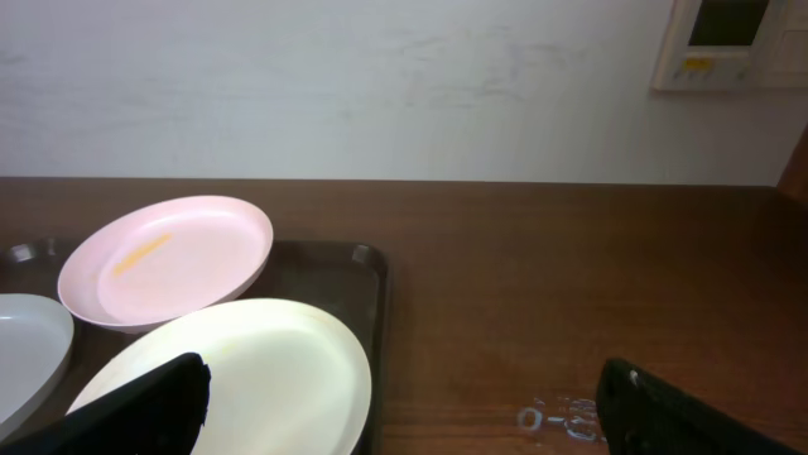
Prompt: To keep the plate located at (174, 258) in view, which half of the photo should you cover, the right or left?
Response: right

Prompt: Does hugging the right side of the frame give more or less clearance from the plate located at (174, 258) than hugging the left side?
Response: more

